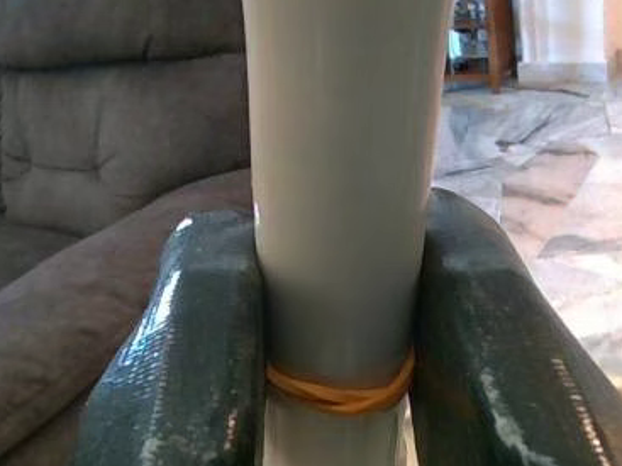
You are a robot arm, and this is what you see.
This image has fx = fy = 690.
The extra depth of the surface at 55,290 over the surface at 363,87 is 0.761 m.
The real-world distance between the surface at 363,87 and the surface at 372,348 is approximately 0.032 m.
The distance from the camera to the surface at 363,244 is 0.074 m.
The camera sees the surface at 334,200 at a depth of 0.071 m.
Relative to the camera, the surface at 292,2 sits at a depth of 0.062 m.
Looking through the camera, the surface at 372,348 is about 0.082 m away.
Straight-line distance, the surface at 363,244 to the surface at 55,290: 0.818 m.
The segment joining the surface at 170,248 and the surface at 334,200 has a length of 0.029 m.
